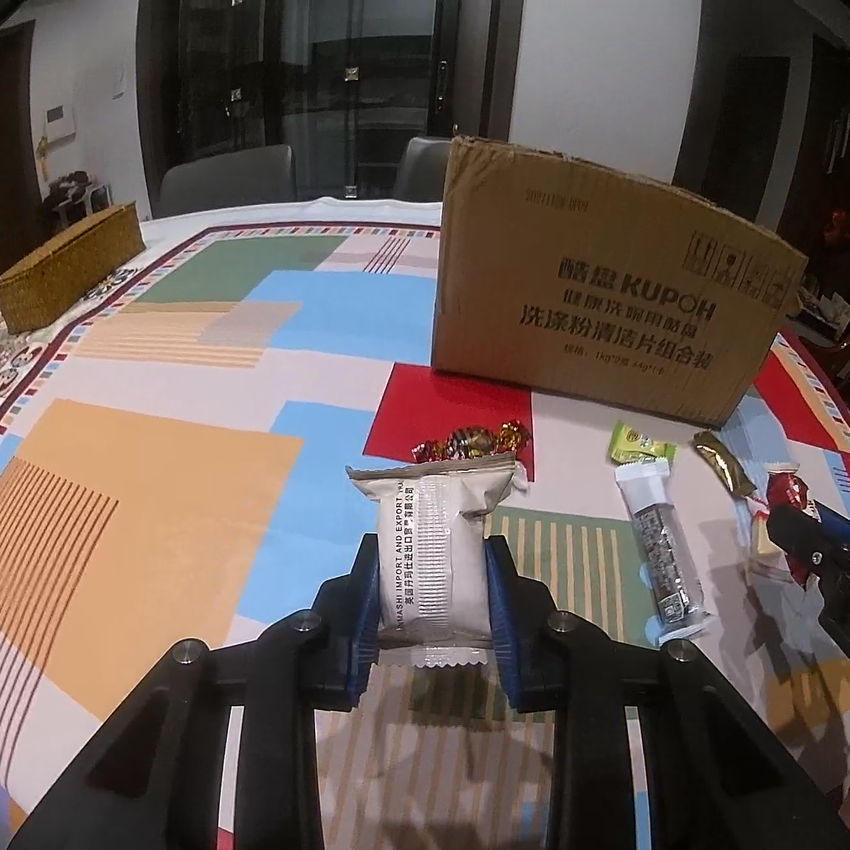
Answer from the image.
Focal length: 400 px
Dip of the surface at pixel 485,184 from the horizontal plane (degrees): 87°
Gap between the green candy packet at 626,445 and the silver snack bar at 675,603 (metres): 0.04 m
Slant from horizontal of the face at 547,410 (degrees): 0°
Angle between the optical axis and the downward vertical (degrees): 45°
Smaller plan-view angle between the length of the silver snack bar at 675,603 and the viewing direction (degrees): 4°
